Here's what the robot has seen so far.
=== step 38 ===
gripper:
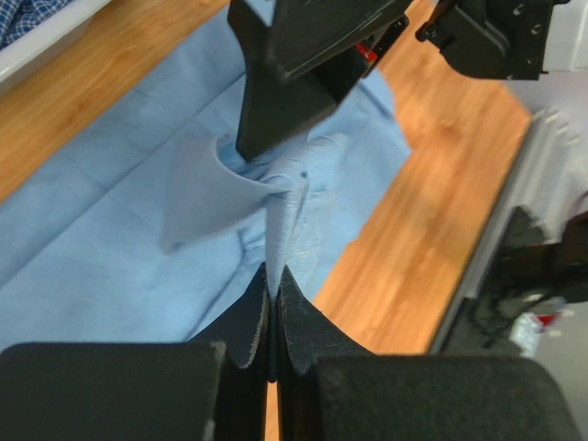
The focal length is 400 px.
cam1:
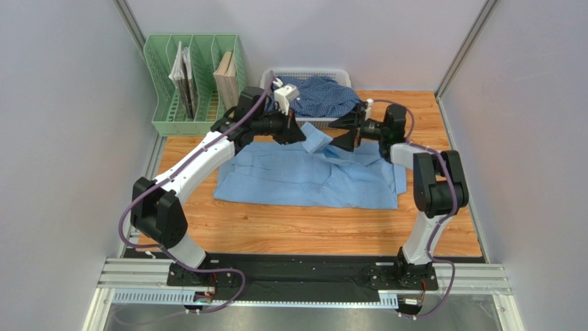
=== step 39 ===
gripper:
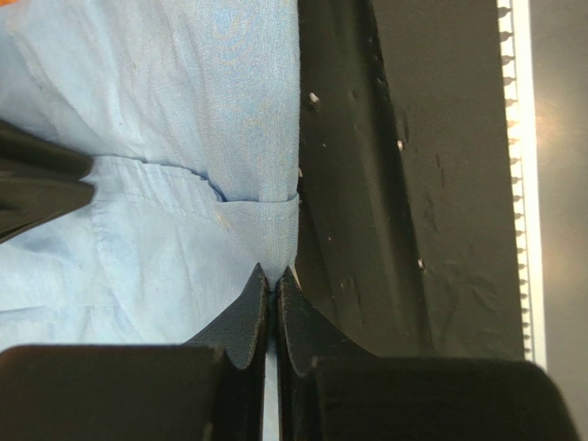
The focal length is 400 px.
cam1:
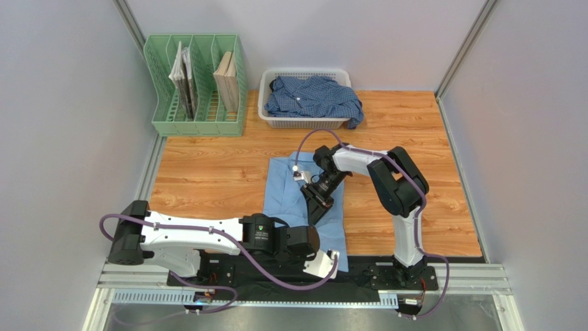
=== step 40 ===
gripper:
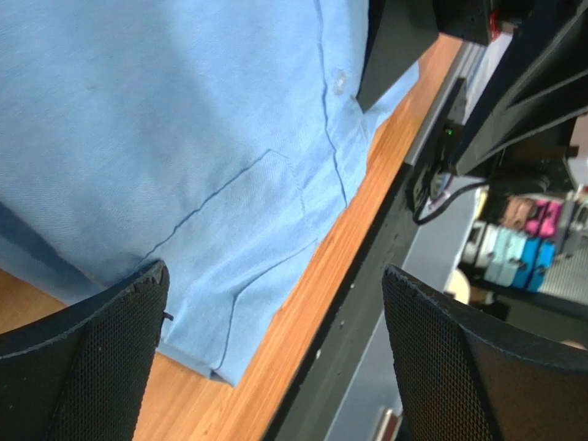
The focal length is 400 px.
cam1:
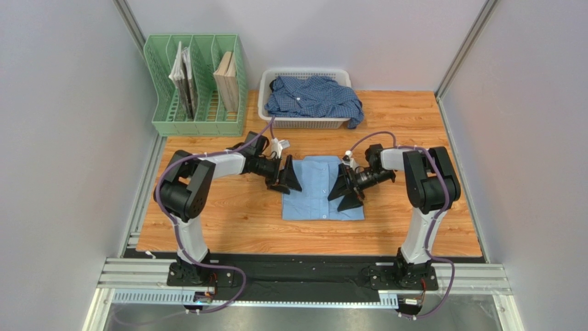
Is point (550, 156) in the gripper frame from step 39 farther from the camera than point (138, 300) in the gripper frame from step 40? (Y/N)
Y
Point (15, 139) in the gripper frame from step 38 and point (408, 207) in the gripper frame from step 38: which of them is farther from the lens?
point (408, 207) in the gripper frame from step 38
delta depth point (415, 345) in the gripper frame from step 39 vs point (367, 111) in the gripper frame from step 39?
approx. 58 millimetres
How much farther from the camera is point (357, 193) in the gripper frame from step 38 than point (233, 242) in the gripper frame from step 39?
223 millimetres
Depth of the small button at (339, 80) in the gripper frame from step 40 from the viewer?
approx. 227 millimetres
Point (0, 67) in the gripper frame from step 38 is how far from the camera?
approx. 234 millimetres
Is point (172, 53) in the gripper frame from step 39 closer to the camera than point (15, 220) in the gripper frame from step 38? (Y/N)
Y
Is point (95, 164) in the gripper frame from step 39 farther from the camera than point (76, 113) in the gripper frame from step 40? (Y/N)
Y
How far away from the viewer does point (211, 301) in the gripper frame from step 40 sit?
approx. 184 millimetres
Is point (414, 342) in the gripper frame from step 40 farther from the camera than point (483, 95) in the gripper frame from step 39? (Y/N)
N
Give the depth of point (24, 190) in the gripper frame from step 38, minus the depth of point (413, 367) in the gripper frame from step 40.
199 millimetres
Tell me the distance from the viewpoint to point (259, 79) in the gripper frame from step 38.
approx. 233 millimetres
